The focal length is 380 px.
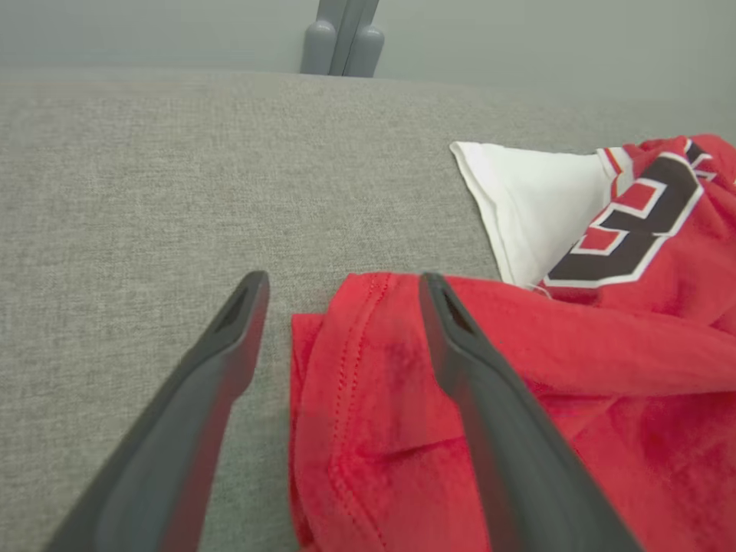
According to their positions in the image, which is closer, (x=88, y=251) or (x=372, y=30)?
(x=88, y=251)

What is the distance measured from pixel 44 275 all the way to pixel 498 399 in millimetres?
155

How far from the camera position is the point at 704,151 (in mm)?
178

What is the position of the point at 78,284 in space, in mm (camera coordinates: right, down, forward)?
(-107, 3, 127)

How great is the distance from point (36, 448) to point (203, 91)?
18.2 cm

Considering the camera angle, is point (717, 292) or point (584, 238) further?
point (584, 238)

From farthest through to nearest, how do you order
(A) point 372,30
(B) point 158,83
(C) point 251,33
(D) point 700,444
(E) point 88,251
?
(A) point 372,30, (C) point 251,33, (B) point 158,83, (D) point 700,444, (E) point 88,251

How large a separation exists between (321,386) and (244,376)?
0.165 feet

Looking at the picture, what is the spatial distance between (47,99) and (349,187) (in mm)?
156

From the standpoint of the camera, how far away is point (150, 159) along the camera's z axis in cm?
16.1

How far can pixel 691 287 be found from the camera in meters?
0.14

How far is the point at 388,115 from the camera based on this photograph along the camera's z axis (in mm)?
230

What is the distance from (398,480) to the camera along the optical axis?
12.1 cm

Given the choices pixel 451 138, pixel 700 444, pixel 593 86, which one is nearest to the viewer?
pixel 700 444

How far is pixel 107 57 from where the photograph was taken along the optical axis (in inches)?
16.13

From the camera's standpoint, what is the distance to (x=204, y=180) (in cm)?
16.4

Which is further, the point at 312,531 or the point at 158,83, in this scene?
the point at 158,83

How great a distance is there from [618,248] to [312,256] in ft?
0.41

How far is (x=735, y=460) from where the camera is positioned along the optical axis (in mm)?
153

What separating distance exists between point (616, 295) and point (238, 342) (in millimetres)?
136

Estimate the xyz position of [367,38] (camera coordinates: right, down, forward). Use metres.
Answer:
(0.000, -0.317, 0.489)

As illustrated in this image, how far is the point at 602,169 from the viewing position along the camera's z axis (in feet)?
0.86

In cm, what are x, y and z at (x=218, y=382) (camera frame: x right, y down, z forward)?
(-2.8, 2.0, 6.9)
